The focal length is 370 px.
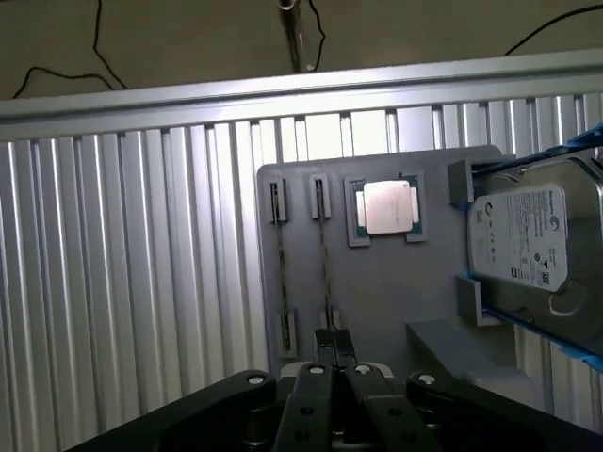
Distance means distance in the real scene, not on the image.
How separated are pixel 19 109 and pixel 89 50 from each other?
109.5cm

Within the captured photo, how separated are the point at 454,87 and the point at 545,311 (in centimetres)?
20.2

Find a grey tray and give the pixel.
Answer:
(377, 293)

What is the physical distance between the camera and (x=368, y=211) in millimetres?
299

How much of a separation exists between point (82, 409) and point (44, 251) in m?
0.146

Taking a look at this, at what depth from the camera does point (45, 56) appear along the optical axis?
1215mm

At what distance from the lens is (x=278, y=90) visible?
32.1 centimetres

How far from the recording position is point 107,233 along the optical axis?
33.0 centimetres

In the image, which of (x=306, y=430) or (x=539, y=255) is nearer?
(x=306, y=430)

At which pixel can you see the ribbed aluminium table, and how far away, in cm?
(123, 283), 32.9 cm

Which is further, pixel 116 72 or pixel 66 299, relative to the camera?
pixel 116 72

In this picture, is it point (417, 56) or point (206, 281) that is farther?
point (417, 56)

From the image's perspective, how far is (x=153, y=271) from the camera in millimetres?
329

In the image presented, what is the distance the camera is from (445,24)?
3.732 ft

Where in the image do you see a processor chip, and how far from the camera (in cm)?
(386, 208), 29.9 cm

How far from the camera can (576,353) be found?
7.34 inches

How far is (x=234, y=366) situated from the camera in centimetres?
32.7

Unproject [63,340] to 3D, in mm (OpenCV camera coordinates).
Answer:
(-214, 100, 331)

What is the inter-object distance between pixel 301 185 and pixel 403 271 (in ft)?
0.369

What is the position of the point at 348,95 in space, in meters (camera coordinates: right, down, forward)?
(0.041, -0.117, 0.321)
